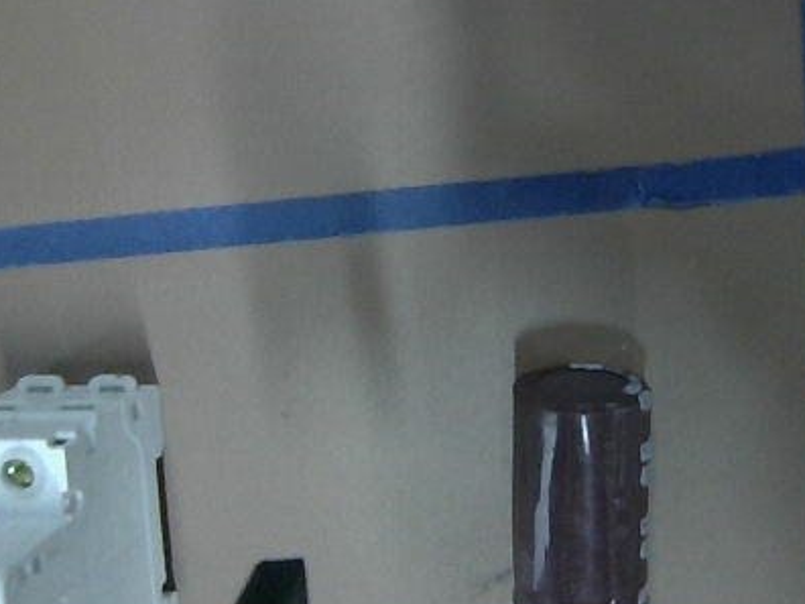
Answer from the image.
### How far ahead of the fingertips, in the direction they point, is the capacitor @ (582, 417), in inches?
About 1.4 in

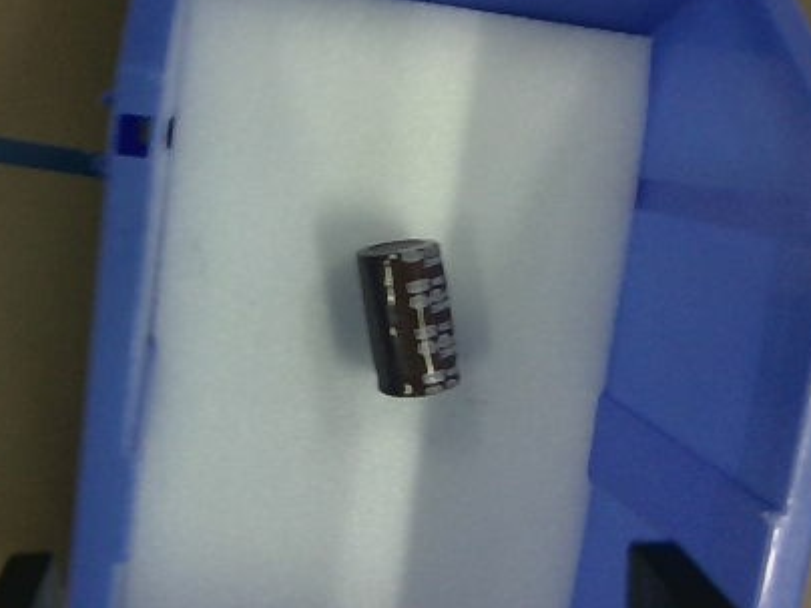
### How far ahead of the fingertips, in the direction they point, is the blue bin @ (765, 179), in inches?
About 5.4 in

